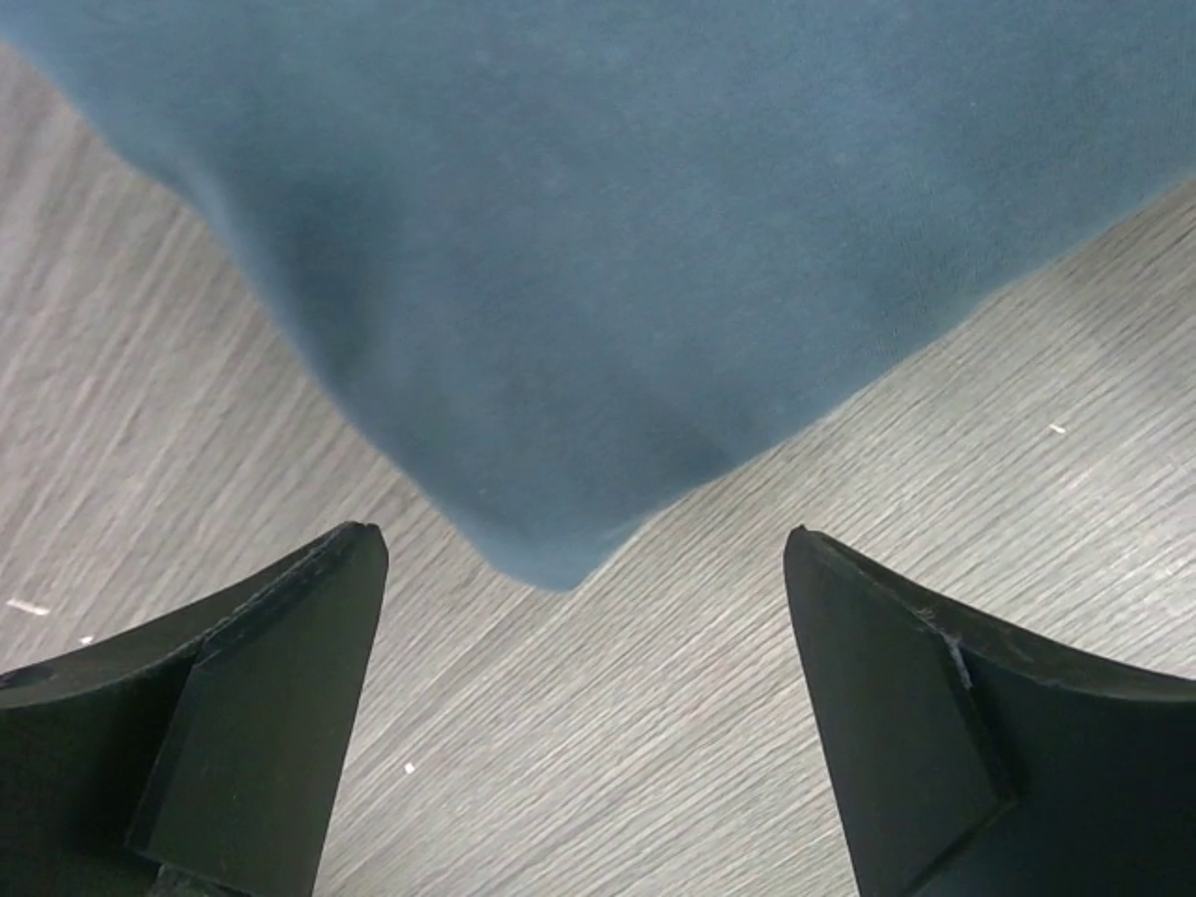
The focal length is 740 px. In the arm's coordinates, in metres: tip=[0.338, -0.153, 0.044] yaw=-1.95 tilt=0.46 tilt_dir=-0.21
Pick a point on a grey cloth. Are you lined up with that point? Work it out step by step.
Grey cloth: at (583, 247)
Going straight down, the gripper lands at: (585, 527)
Gap right in the picture ≈ -0.001 m
Gap up in the picture ≈ 0.057 m
Picture right, in the arm's axes = (cos(yaw), sin(yaw)) = (cos(-1.95), sin(-1.95)) = (-0.370, -0.929)
Picture up, in the arm's axes = (-sin(yaw), cos(yaw)) = (0.929, -0.370)
Move = gap right * picture right + gap up * picture up = -0.001 * (-0.370, -0.929) + 0.057 * (0.929, -0.370) = (0.053, -0.020) m
Goal = tip + move = (0.338, -0.153) + (0.053, -0.020) = (0.391, -0.173) m
Distance to move = sqrt(0.053^2 + (-0.020)^2) = 0.057 m
Lined up (within 0.02 m)? 0.057 >= 0.02, so no
